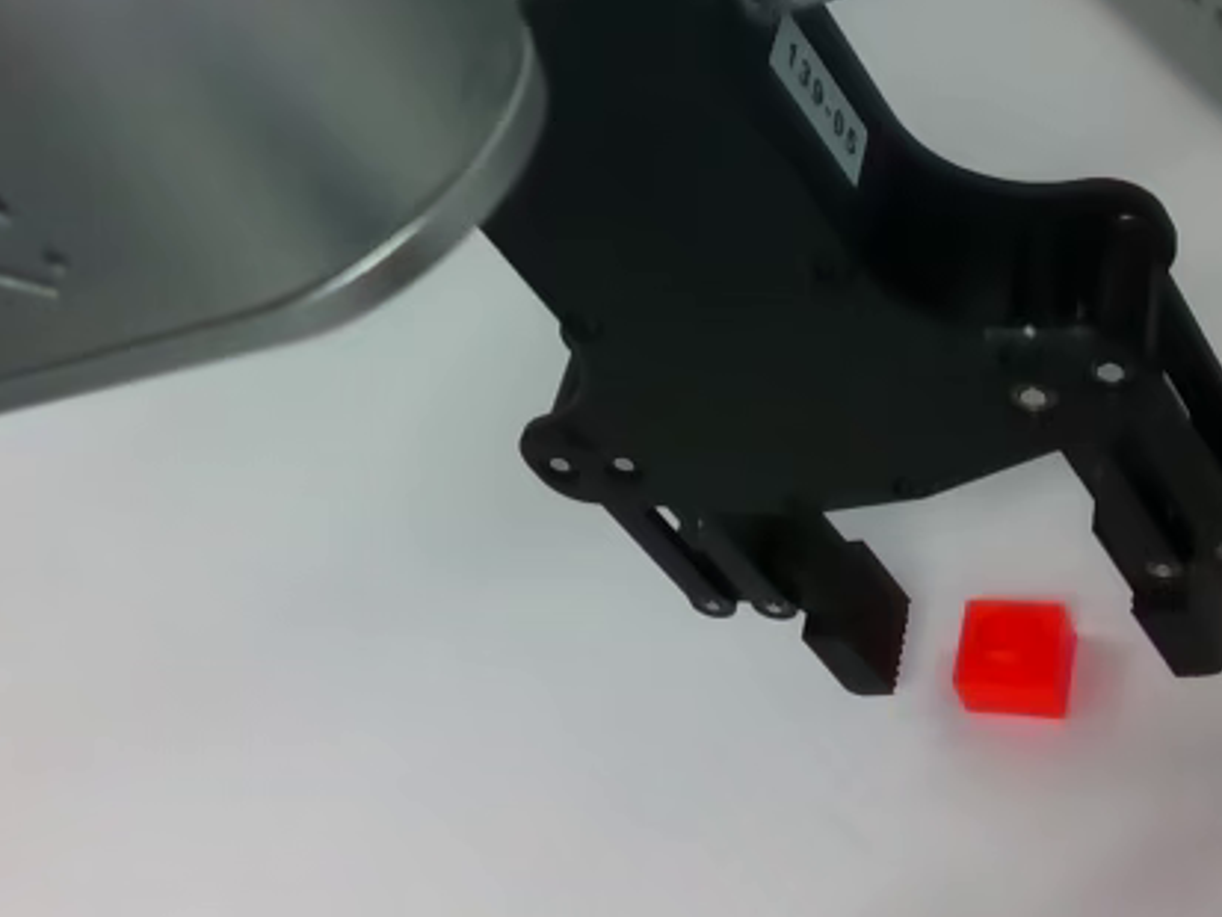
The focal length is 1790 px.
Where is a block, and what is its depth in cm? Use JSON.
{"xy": [1019, 655], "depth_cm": 27.8}
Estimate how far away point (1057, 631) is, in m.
0.278
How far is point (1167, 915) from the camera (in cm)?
25.4
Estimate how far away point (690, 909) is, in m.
0.285
